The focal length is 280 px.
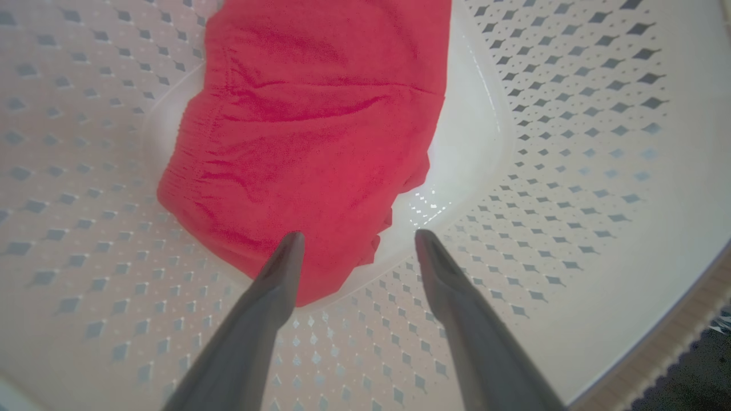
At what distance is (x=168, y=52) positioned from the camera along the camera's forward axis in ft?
0.44

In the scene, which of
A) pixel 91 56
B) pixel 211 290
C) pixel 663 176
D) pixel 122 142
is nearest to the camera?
pixel 91 56

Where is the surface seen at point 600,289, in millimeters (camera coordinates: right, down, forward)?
(114, 44, 132)

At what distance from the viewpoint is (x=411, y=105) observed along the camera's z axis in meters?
0.15

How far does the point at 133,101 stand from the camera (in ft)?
0.47

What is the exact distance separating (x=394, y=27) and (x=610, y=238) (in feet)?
0.51

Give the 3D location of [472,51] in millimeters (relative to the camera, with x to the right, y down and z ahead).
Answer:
(70, -96, 179)

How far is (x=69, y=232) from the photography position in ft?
0.39

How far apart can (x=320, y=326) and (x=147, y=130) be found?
6.49 inches

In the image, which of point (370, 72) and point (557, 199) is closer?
point (370, 72)

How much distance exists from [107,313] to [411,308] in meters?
0.16

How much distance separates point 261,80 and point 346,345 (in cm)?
16.5

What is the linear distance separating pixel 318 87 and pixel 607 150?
0.16 metres

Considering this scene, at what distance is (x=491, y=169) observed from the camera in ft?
0.70

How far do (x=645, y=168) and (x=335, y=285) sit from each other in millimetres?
181

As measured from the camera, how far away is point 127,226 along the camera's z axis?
5.92 inches

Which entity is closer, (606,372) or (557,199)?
(606,372)

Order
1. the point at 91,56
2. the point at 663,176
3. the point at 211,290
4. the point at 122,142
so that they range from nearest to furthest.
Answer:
the point at 91,56 < the point at 663,176 < the point at 122,142 < the point at 211,290

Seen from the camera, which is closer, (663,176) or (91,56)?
(91,56)

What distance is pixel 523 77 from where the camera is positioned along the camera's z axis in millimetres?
168

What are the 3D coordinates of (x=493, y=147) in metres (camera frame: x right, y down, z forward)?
(0.096, -0.038, 0.209)

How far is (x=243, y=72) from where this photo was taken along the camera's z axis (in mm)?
139

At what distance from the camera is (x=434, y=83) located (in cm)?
15.1
